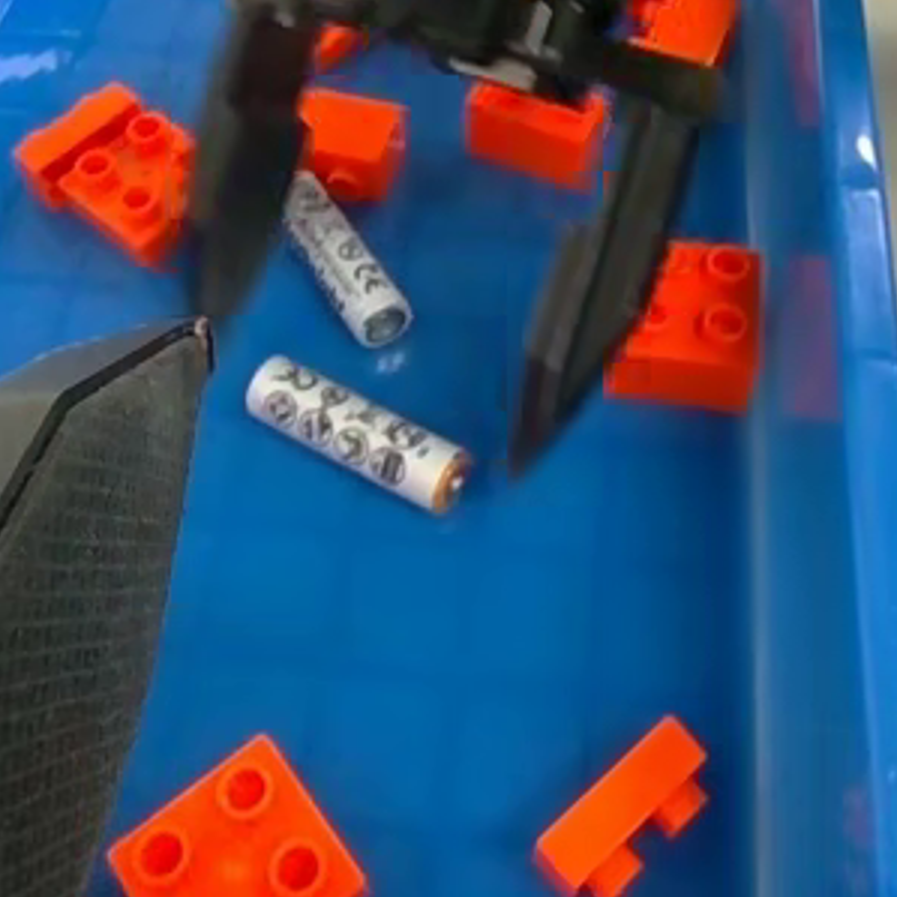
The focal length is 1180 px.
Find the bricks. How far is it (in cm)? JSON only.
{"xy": [688, 322], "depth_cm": 23.7}
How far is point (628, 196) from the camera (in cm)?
20.4
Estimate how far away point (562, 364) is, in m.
0.206
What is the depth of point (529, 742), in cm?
20.3
